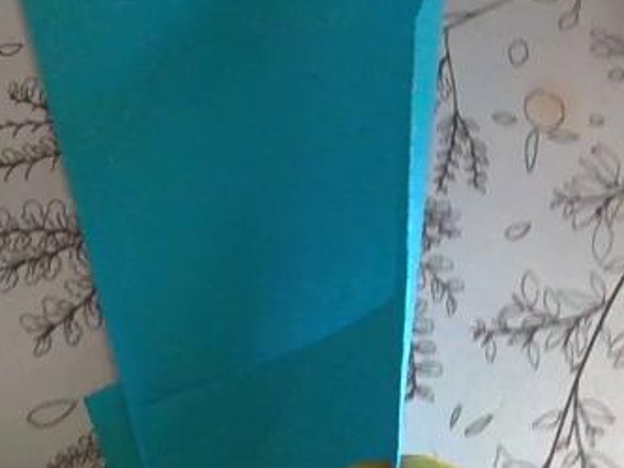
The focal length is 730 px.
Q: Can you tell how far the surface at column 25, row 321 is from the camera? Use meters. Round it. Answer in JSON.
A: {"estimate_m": 0.12}
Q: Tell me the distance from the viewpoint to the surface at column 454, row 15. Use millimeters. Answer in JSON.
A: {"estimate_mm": 151}
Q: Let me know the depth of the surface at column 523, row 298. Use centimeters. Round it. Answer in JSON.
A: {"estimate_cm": 13}
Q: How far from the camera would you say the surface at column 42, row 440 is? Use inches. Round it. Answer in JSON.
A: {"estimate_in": 5}
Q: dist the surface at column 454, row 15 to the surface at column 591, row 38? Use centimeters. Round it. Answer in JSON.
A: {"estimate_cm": 3}
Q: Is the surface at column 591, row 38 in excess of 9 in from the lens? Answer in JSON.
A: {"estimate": false}
